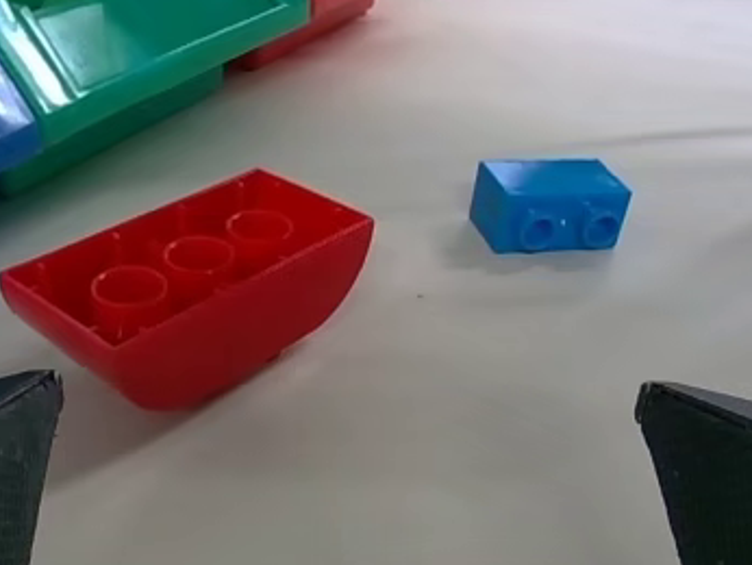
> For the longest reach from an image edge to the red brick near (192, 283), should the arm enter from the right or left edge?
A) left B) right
B)
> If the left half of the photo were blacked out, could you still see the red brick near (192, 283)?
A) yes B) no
B)
